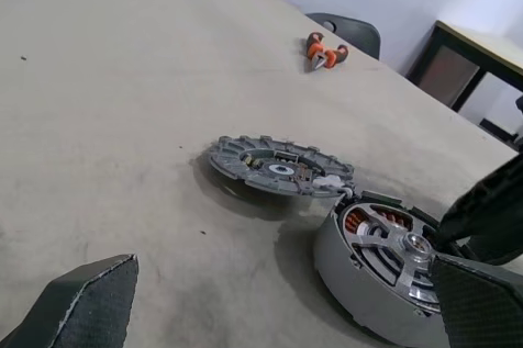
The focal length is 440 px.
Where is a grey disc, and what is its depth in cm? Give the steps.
Location: (279, 167)
Edge pixels: (209, 150), (352, 184)
Size in pixels = sqrt((352 - 209)^2 + (184 - 150)^2) = 147 px
Real size ≈ 7.8 cm
Depth = focal length * real size / size in pixels = 440 * 7.8 / 147 = 23.3 cm
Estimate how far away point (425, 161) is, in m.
0.379
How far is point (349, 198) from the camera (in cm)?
22.1
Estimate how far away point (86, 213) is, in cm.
17.6
